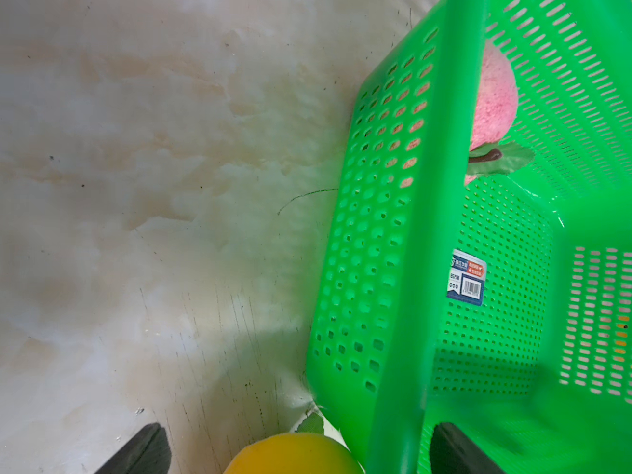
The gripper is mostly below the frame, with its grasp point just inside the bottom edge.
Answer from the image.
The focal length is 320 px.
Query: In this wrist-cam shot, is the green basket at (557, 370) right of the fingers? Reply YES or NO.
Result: YES
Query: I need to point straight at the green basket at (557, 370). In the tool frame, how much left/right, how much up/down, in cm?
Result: 26.9 right, 15.4 down
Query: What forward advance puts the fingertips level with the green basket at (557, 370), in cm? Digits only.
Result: 18.6
